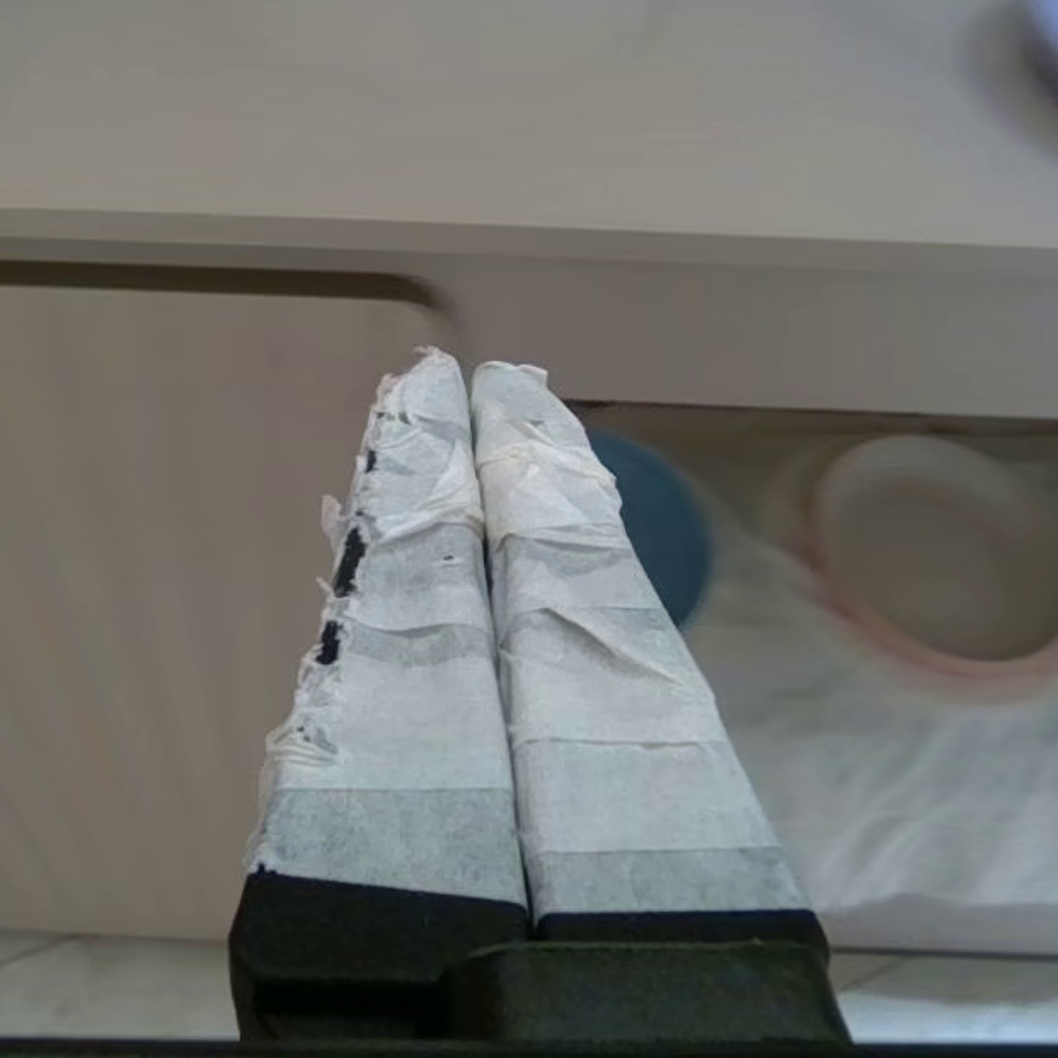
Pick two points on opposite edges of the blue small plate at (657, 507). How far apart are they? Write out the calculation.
Actual span ≈ 13.9 cm
Endpoints: (627, 440), (699, 602)
Span in the image = √((699 − 627)² + (602 − 440)²) = 177 px
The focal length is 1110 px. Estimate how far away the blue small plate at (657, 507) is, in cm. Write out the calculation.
Depth = focal length × actual span / span in the image = 1110 × 13.9 / 177 = 87.2 cm
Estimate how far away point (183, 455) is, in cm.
51.7
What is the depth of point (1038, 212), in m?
0.425
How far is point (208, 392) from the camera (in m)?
0.485
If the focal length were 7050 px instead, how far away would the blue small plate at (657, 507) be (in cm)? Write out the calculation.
Depth = focal length × actual span / span in the image = 7050 × 13.9 / 177 = 553.6 cm
